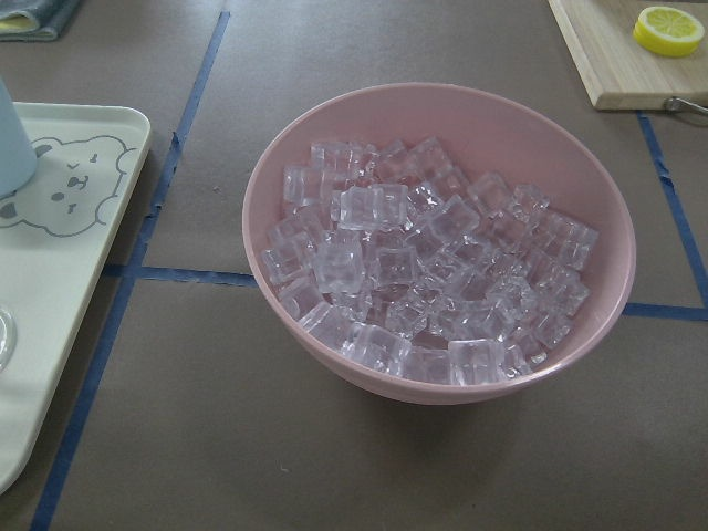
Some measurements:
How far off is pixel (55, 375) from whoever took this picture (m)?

0.304 m.

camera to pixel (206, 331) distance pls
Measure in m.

0.333 m.

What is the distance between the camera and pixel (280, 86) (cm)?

46.8 cm.

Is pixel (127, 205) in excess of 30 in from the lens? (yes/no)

No.

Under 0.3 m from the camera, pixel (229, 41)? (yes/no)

No.

